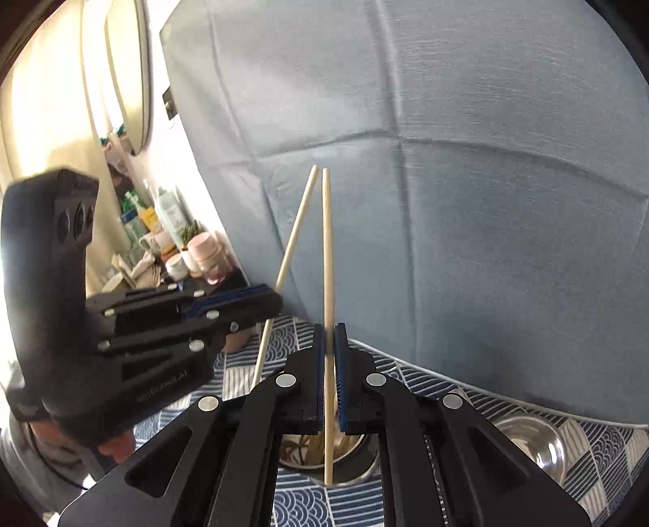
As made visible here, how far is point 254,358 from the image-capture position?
1.375 ft

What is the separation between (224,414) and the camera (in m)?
0.064

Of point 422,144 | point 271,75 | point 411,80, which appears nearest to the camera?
point 411,80

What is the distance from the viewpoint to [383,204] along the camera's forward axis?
20.7 centimetres

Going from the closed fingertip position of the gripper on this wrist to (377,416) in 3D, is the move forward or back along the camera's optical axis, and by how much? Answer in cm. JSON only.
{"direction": "back", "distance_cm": 6.3}

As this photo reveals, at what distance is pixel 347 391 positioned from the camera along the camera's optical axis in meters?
0.076

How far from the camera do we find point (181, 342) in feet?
0.326

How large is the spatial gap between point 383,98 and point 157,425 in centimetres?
56.5

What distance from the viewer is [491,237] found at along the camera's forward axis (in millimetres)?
159

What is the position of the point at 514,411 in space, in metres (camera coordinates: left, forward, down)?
(-0.264, 0.228, 0.198)

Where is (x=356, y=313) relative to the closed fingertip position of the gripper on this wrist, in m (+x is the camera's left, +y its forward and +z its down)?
(-0.043, 0.213, 0.024)

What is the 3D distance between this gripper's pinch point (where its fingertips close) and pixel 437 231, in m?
0.129

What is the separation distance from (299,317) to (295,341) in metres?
0.052

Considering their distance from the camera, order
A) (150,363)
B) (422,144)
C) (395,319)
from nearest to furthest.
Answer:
1. (150,363)
2. (422,144)
3. (395,319)

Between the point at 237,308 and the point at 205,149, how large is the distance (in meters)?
0.324

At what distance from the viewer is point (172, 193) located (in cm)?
51.5

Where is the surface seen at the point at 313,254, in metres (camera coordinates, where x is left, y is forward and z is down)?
(0.014, 0.322, -0.019)

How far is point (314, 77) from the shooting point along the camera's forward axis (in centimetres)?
16.5

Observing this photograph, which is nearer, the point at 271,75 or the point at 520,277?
the point at 520,277

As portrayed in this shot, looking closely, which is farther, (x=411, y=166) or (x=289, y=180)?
(x=289, y=180)

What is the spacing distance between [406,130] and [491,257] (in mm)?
118

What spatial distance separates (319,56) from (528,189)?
0.615ft

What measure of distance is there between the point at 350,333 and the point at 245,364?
7.74 inches

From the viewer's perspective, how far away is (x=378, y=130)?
16.7 cm

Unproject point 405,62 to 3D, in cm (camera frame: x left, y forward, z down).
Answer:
(-5.5, 12.0, -14.1)

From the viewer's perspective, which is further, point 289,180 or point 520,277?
point 289,180

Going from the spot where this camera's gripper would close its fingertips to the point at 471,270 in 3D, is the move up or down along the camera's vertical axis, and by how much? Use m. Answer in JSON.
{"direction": "up", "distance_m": 0.035}
